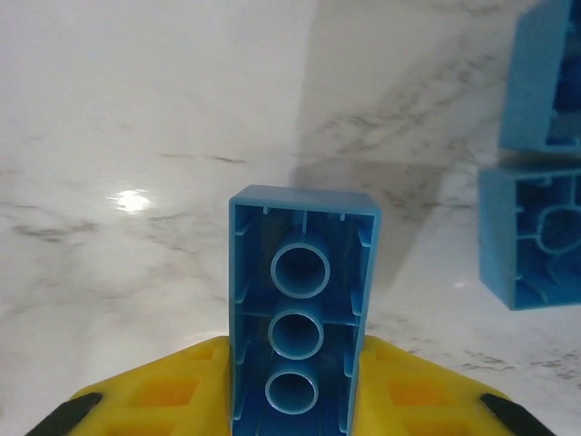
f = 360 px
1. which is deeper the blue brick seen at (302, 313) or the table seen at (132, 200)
table
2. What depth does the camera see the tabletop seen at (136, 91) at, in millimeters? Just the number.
104
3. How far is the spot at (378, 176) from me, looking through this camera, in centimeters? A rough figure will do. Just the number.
10
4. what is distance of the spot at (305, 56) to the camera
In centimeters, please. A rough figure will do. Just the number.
10
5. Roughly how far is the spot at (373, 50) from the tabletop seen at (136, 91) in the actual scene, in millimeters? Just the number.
68
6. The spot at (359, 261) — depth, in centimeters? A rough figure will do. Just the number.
9
